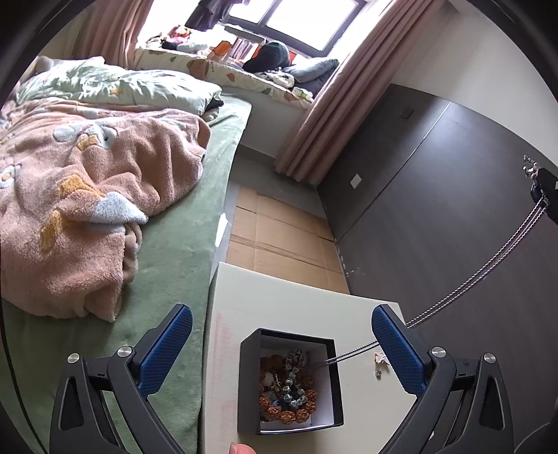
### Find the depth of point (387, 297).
871 mm

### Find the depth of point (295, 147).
1445 mm

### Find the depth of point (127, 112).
418 mm

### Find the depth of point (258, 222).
1157 mm

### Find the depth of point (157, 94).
471 mm

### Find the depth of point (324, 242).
1331 mm

